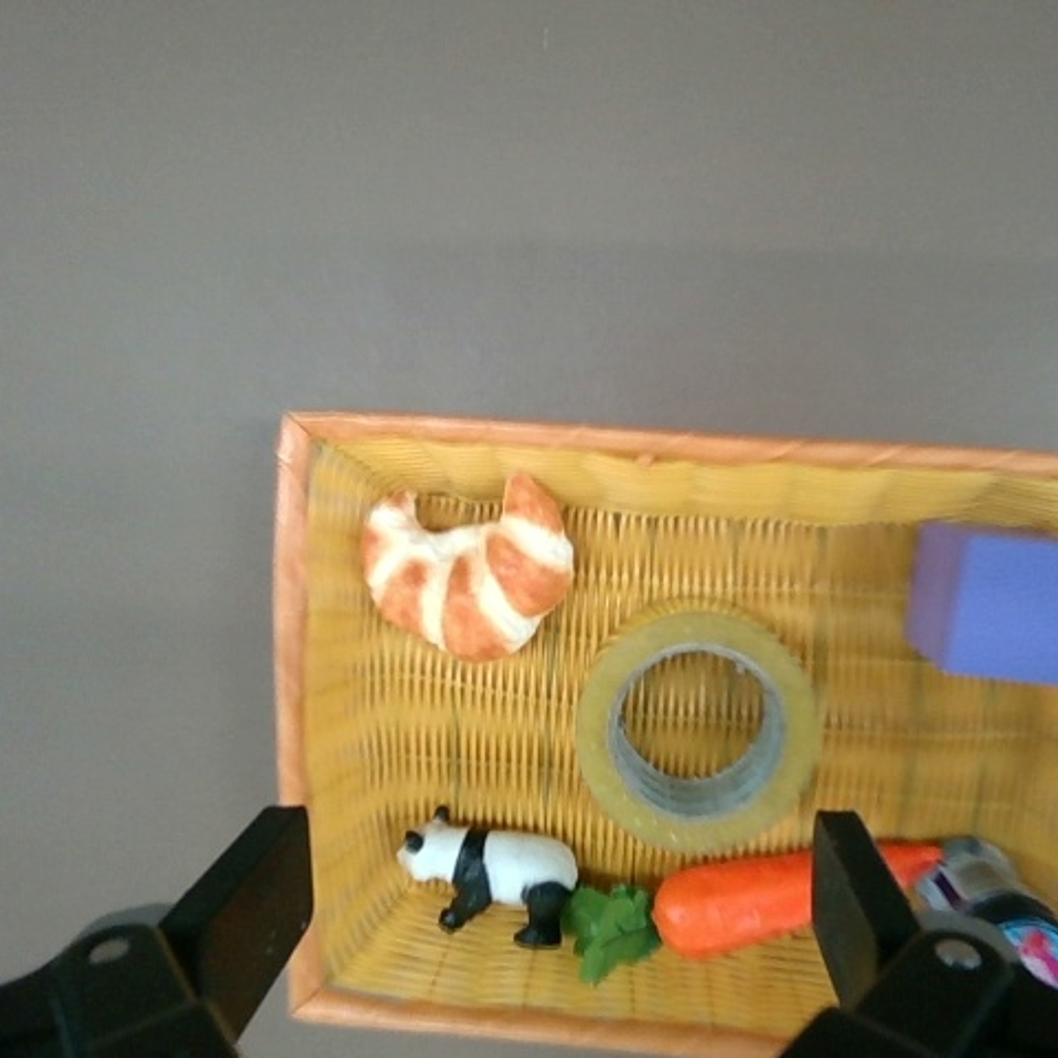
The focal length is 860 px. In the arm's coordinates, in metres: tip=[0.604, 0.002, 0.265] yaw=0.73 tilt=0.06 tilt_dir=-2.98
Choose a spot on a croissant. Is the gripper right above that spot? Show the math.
Croissant: at (472, 589)
Where the gripper would land: (620, 649)
Error right in the image ≈ -0.067 m
Error up in the image ≈ 0.027 m
Image right, in the arm's axes = (cos(yaw), sin(yaw)) = (cos(0.73), sin(0.73)) = (0.745, 0.667)
Image up, in the arm's axes = (-sin(yaw), cos(yaw)) = (-0.667, 0.745)
Move = error right * image right + error up * image up = -0.067 * (0.745, 0.667) + 0.027 * (-0.667, 0.745) = (-0.068, -0.025) m
New position = tip + move = (0.604, 0.002) + (-0.068, -0.025) = (0.536, -0.023) m
Distance to move = sqrt((-0.068)^2 + (-0.025)^2) = 0.072 m
Lined up (within 0.02 m)? 0.072 >= 0.02, so no
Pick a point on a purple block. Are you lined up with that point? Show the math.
Purple block: at (1008, 605)
Where the gripper would land: (620, 649)
Error right in the image ≈ 0.166 m
Error up in the image ≈ 0.021 m
Image right, in the arm's axes = (cos(yaw), sin(yaw)) = (cos(0.73), sin(0.73)) = (0.745, 0.667)
Image up, in the arm's axes = (-sin(yaw), cos(yaw)) = (-0.667, 0.745)
Move = error right * image right + error up * image up = 0.166 * (0.745, 0.667) + 0.021 * (-0.667, 0.745) = (0.110, 0.126) m
New position = tip + move = (0.604, 0.002) + (0.110, 0.126) = (0.714, 0.128) m
Distance to move = sqrt(0.110^2 + 0.126^2) = 0.167 m
Lined up (within 0.02 m)? 0.167 >= 0.02, so no
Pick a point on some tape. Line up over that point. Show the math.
Tape: at (713, 814)
Where the gripper would land: (620, 649)
Error right in the image ≈ 0.041 m
Error up in the image ≈ -0.080 m
Image right, in the arm's axes = (cos(yaw), sin(yaw)) = (cos(0.73), sin(0.73)) = (0.745, 0.667)
Image up, in the arm's axes = (-sin(yaw), cos(yaw)) = (-0.667, 0.745)
Move = error right * image right + error up * image up = 0.041 * (0.745, 0.667) + (-0.080) * (-0.667, 0.745) = (0.084, -0.032) m
New position = tip + move = (0.604, 0.002) + (0.084, -0.032) = (0.688, -0.030) m
Distance to move = sqrt(0.084^2 + (-0.032)^2) = 0.090 m
Lined up before moving (within 0.02 m)? 0.090 >= 0.02, so no
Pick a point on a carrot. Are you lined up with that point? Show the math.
Carrot: at (713, 909)
Where the gripper would land: (620, 649)
Error right in the image ≈ 0.042 m
Error up in the image ≈ -0.132 m
Image right, in the arm's axes = (cos(yaw), sin(yaw)) = (cos(0.73), sin(0.73)) = (0.745, 0.667)
Image up, in the arm's axes = (-sin(yaw), cos(yaw)) = (-0.667, 0.745)
Move = error right * image right + error up * image up = 0.042 * (0.745, 0.667) + (-0.132) * (-0.667, 0.745) = (0.119, -0.070) m
New position = tip + move = (0.604, 0.002) + (0.119, -0.070) = (0.723, -0.068) m
Distance to move = sqrt(0.119^2 + (-0.070)^2) = 0.138 m
Lined up (within 0.02 m)? 0.138 >= 0.02, so no
